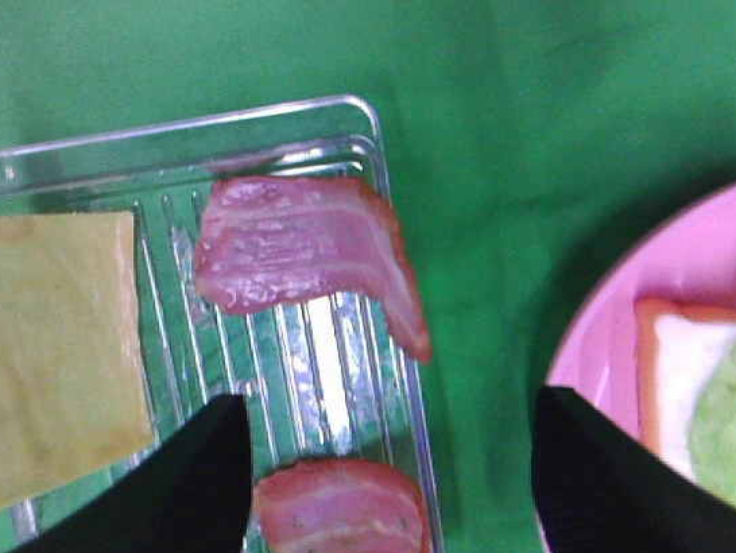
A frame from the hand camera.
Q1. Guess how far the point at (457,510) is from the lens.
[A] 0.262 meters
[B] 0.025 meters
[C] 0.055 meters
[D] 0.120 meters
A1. A

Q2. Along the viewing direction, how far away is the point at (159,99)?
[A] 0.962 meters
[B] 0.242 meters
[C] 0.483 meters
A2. B

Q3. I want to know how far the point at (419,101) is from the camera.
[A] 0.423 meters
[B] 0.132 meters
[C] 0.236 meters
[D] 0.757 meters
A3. C

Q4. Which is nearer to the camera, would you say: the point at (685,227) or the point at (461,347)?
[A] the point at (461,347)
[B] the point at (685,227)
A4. B

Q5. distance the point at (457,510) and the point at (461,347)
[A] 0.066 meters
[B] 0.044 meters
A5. A

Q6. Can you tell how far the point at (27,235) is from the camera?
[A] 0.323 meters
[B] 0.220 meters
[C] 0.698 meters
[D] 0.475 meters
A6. B

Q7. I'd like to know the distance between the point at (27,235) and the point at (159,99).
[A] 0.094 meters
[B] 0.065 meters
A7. B

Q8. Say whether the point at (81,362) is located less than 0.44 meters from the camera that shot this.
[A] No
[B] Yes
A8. B

